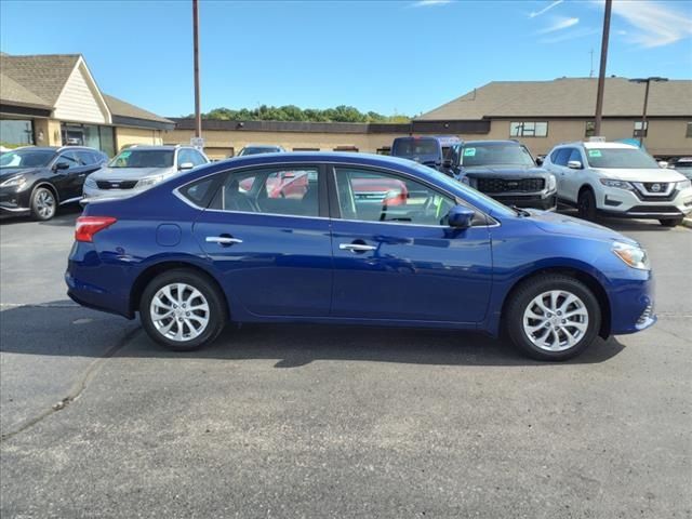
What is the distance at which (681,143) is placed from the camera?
4238cm

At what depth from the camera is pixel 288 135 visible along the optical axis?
1770 inches

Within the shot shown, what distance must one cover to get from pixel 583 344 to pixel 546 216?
3.70 ft

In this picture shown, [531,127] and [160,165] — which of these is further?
[531,127]

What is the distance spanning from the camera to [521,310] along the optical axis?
4395 mm

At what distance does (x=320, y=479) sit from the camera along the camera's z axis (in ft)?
9.70

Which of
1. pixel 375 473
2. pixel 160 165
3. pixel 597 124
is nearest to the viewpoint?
pixel 375 473

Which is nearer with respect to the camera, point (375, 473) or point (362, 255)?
point (375, 473)

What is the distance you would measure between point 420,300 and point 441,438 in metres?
1.30

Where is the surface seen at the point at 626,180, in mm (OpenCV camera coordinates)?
(5455, -1545, 11062)

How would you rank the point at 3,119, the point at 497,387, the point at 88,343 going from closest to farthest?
1. the point at 497,387
2. the point at 88,343
3. the point at 3,119

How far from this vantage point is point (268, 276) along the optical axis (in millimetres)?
4535

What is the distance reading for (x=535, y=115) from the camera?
4219 cm

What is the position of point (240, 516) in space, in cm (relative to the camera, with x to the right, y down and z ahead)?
(-50, 121, 268)

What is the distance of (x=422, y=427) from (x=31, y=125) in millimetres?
27452

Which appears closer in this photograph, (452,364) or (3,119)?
(452,364)

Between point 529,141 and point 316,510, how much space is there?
4341 centimetres

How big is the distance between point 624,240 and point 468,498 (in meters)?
2.74

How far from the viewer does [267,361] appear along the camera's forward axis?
15.0ft

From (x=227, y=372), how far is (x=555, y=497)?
2.51 m

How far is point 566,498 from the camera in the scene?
277cm

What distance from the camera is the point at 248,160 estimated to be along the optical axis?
4.76 meters

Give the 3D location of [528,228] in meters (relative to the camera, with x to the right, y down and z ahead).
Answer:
(1.42, -0.24, 4.43)
